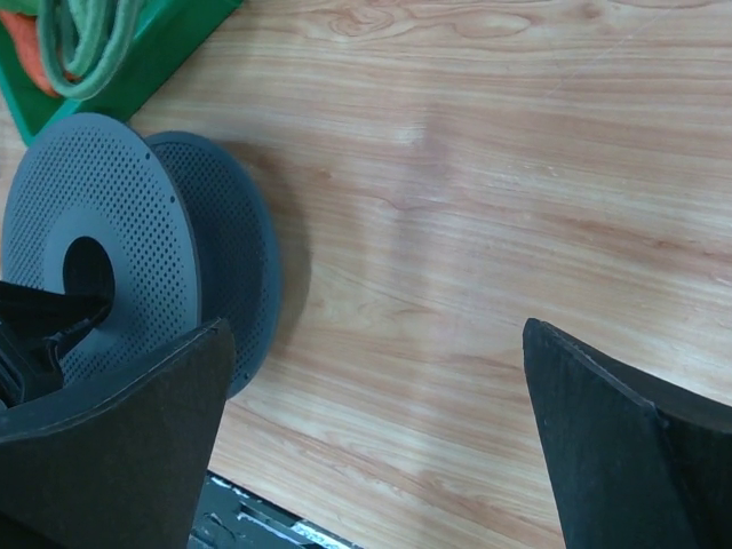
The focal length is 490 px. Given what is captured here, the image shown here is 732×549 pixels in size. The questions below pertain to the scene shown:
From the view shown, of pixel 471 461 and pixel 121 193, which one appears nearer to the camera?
pixel 121 193

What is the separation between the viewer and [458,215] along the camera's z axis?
0.981 ft

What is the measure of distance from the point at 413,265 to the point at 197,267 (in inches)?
5.17

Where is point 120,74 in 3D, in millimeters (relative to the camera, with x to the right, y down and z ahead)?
(-176, -143, 354)

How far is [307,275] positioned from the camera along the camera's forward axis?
13.93 inches

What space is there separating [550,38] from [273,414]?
1.039ft

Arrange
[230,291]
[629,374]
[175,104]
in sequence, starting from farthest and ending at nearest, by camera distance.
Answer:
[175,104] → [230,291] → [629,374]

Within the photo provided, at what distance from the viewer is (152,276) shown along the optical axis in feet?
0.92

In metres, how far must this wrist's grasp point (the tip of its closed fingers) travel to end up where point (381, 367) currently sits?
0.19

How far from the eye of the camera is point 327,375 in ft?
1.17

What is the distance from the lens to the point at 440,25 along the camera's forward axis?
291 millimetres

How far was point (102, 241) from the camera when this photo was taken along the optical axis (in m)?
0.30

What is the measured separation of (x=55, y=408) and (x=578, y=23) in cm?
28.7

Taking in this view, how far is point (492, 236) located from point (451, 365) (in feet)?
0.28

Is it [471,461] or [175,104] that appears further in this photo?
[175,104]

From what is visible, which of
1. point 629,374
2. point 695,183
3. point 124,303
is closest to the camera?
point 629,374

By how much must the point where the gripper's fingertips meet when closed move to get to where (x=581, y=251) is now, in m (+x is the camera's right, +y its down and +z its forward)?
(0.122, -0.030, 0.120)

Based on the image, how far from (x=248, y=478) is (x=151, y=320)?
0.604 feet

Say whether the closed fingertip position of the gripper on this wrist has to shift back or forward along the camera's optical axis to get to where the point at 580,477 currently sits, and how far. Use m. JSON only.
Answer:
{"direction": "back", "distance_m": 0.045}

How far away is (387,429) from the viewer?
1.108 ft

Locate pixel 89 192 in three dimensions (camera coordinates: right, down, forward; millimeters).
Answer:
(-165, -49, 295)

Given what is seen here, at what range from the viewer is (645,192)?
0.25m

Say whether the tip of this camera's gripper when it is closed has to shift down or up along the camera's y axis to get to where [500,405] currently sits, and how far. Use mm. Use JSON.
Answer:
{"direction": "down", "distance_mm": 63}

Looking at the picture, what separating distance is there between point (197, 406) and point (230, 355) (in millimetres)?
28

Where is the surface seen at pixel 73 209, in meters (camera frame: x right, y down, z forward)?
(-0.179, -0.040, 0.304)

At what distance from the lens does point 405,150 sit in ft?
1.02

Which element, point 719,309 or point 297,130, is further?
point 297,130
